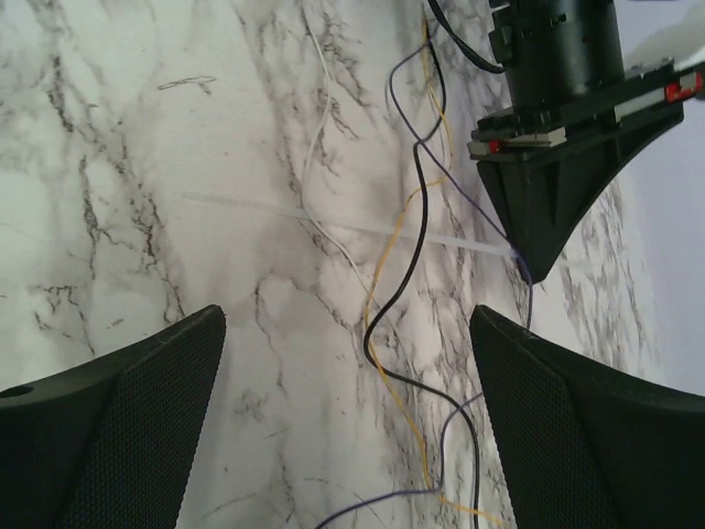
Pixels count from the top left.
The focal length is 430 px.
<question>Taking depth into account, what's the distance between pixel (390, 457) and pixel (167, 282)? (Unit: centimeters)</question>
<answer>15.0</answer>
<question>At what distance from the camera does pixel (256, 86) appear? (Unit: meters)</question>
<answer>0.222</answer>
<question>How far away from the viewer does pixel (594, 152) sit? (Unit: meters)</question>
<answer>0.239</answer>
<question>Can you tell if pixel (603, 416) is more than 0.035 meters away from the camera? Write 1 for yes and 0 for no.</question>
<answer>1</answer>
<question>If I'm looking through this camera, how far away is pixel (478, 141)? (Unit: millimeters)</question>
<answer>261</answer>
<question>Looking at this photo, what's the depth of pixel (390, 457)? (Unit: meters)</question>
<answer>0.237</answer>
